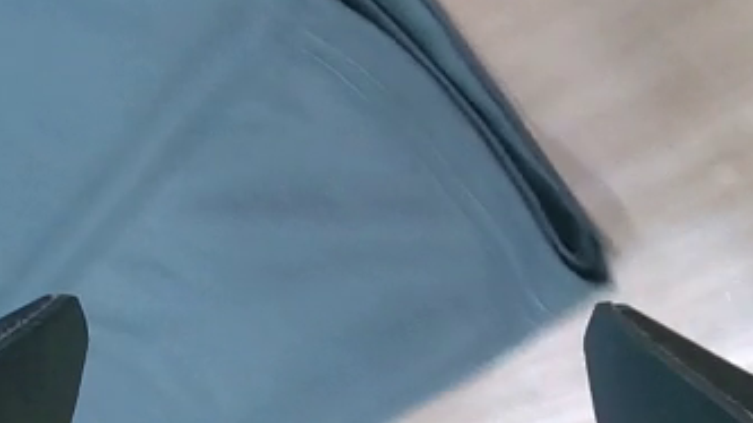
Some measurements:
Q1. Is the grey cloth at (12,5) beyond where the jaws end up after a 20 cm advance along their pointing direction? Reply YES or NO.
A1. NO

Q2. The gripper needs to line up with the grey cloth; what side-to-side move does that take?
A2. Left 10.5 cm

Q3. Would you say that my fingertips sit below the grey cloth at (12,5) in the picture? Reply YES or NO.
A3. YES

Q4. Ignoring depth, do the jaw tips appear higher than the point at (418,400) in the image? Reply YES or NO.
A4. YES

